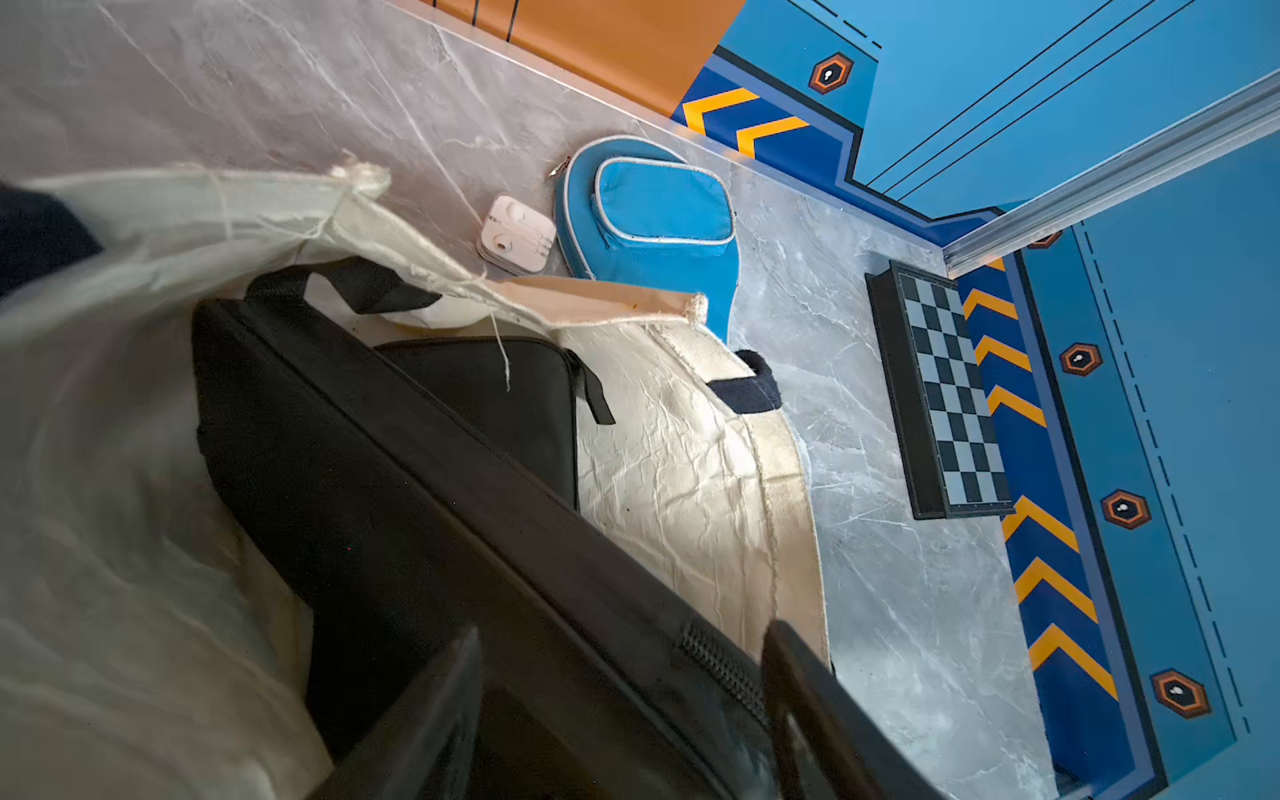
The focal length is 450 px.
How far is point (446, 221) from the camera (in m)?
0.376
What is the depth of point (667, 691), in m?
0.136
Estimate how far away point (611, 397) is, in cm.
31.5
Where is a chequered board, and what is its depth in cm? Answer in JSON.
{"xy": [975, 481], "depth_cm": 56.8}
